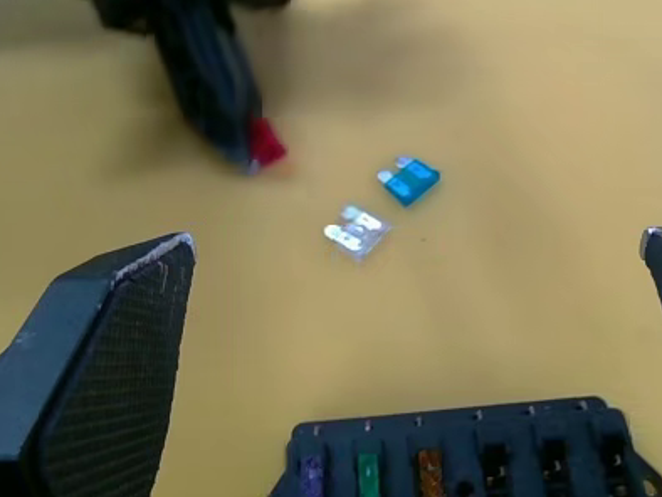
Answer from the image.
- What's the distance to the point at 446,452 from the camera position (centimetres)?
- That's 17 centimetres.
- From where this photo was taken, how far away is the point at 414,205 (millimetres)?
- 240 millimetres, roughly.
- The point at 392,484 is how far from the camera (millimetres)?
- The depth is 168 millimetres.
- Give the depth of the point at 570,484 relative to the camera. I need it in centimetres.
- About 16 centimetres.
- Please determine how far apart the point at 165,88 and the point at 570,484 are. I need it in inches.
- About 9 inches apart.
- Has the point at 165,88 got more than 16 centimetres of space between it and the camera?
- yes
